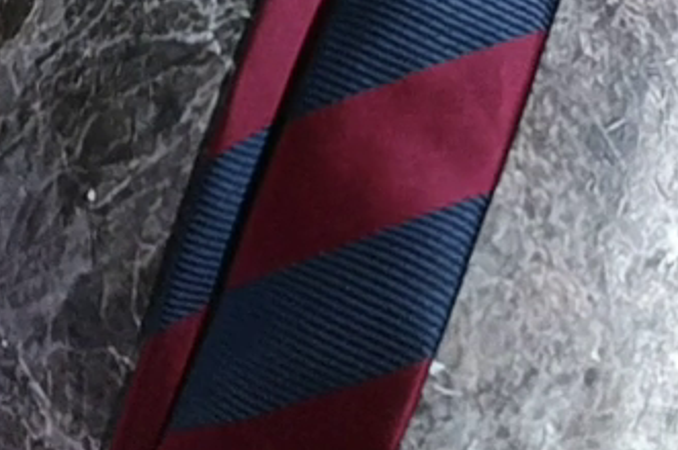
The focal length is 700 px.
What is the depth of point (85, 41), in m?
0.121
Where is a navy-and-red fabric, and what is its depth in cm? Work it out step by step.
Pixel: (347, 174)
Opposite edges: (233, 78), (499, 173)
Apparent span = √((499 - 233)² + (173 - 78)²) = 282 px
Real span ≈ 4.6 cm
Depth = focal length · real span / apparent span = 700 · 4.6 / 282 = 11.4 cm
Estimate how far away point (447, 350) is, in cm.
10.8
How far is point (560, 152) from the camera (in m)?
0.114
